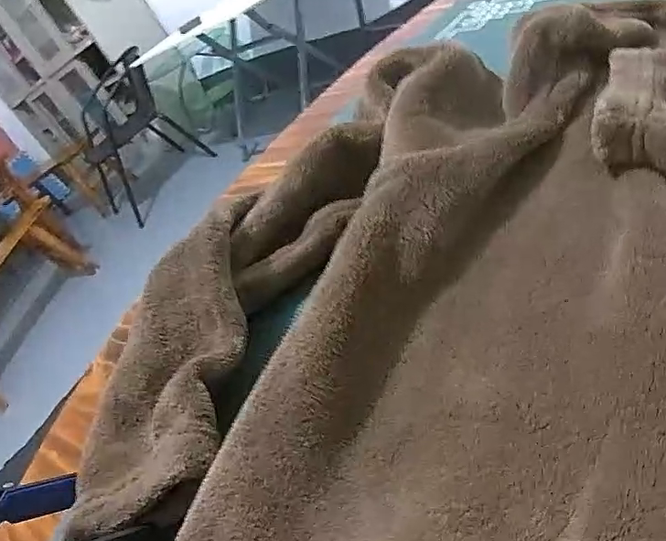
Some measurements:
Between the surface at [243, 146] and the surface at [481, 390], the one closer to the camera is the surface at [481, 390].
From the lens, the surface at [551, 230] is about 22.0cm away.
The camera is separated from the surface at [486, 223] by 23.5cm.
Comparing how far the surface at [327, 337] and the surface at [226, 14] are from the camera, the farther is the surface at [226, 14].
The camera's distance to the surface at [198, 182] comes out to 257.0cm.
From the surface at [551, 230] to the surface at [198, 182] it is 248.9cm.
